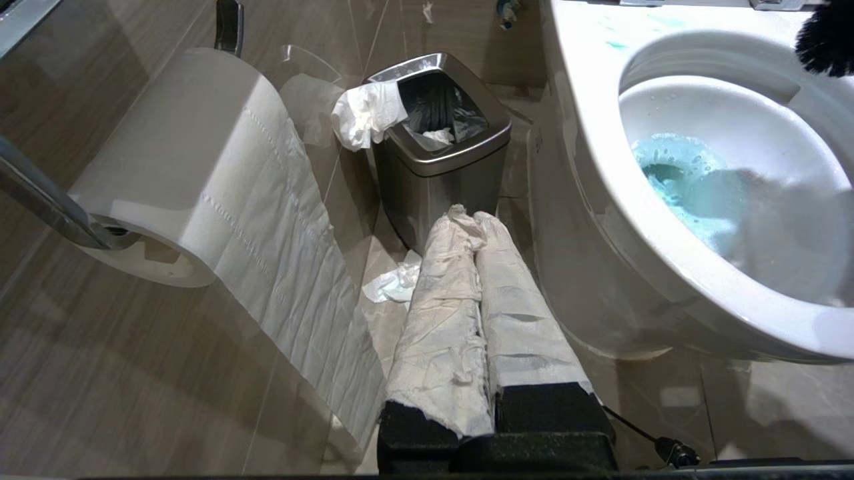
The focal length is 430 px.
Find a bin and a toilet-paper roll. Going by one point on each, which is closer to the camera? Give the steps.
Bin: at (434, 175), depth ≈ 64.6 cm
Toilet-paper roll: at (197, 177), depth ≈ 20.4 cm
Compare the depths: 20.4 < 64.6
Closer: toilet-paper roll
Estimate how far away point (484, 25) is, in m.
1.036
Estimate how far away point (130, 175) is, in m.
0.193
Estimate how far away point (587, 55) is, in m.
0.544
